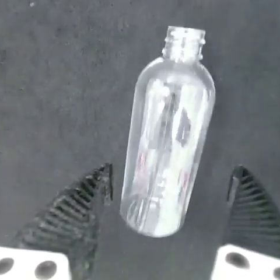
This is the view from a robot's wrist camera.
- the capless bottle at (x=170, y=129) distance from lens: 13.8 centimetres
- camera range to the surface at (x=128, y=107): 16.5 centimetres
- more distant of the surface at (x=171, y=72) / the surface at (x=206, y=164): the surface at (x=206, y=164)
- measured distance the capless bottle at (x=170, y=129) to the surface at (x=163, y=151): 1.3 centimetres
